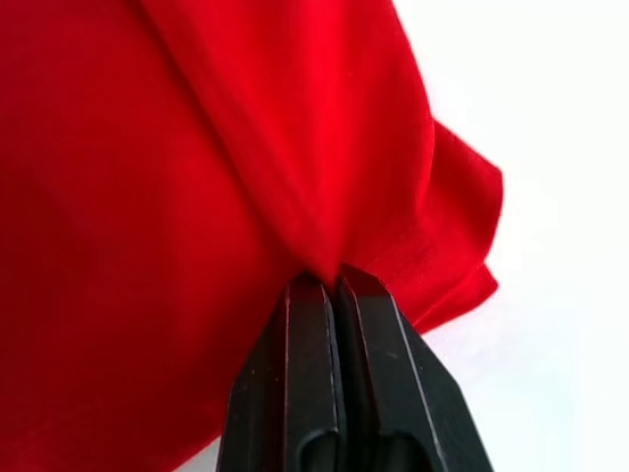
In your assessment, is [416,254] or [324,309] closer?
[324,309]

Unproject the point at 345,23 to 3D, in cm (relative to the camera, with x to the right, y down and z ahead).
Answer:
(0.7, -4.8, 10.1)

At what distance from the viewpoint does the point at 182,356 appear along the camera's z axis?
88mm

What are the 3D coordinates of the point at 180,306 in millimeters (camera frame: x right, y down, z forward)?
(-27, 14, 89)

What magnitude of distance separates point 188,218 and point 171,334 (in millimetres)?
23

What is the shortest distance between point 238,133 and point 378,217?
3.6 cm

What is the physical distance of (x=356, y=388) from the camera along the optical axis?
64mm

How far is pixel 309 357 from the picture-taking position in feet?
0.211

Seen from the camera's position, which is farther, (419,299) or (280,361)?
(419,299)

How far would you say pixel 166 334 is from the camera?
0.287 ft

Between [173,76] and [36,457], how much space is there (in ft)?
0.255

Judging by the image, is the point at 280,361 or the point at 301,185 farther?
the point at 301,185

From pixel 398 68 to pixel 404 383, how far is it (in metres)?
0.074

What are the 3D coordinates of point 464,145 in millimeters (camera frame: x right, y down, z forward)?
(38, -23, 112)

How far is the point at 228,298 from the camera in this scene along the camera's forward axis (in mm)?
92

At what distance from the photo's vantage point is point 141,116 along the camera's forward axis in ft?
0.289

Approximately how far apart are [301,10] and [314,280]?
0.059 metres

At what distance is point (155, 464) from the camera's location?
3.32 inches

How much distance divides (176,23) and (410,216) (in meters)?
0.064

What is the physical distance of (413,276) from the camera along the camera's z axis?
10.3 cm

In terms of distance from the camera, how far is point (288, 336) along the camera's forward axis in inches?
2.68
